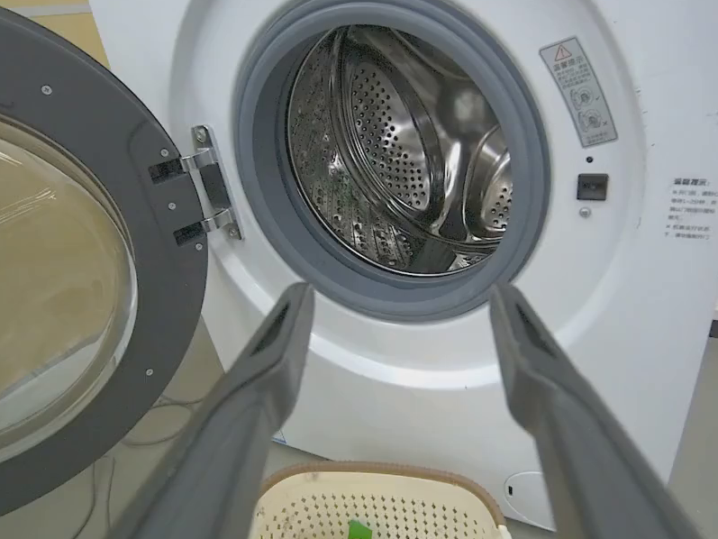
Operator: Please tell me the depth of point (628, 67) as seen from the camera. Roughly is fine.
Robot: About 28cm.
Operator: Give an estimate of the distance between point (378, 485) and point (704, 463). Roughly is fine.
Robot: About 49cm.
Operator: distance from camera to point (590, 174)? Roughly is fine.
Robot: About 33cm.
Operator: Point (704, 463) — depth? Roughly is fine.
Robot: About 60cm.
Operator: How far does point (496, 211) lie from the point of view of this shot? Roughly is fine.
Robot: About 74cm.
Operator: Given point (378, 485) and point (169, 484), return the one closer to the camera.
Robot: Point (169, 484).
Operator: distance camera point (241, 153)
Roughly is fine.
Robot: About 50cm.
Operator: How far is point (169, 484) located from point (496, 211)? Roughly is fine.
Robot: About 74cm.
